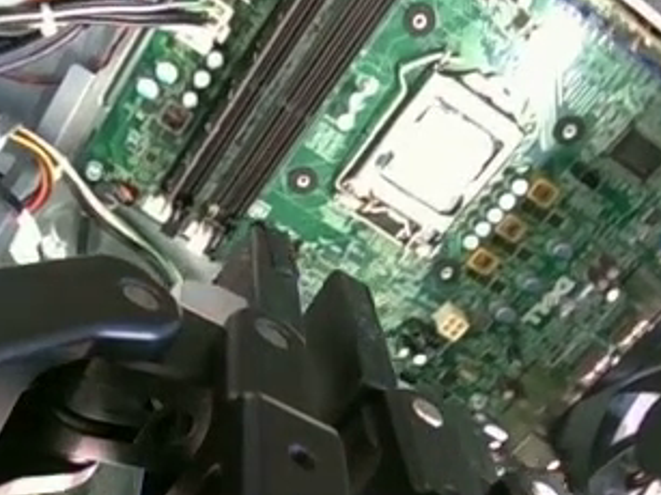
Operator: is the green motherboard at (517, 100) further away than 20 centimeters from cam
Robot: Yes.
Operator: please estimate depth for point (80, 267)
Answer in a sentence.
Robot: It's roughly 10.8 centimeters from the lens.
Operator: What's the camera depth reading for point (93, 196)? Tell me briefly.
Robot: 34.4 centimeters, roughly.
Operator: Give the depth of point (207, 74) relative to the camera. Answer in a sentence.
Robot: The camera is 32.3 centimeters from point (207, 74).
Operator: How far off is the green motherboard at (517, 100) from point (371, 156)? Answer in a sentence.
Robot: It's about 5.9 centimeters.
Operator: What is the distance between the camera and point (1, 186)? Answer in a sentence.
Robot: Point (1, 186) sits about 28.4 centimeters away.
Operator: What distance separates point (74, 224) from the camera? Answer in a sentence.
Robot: Its depth is about 36.2 centimeters.
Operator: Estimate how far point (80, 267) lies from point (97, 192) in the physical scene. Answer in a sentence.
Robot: It comes to 25.0 centimeters.
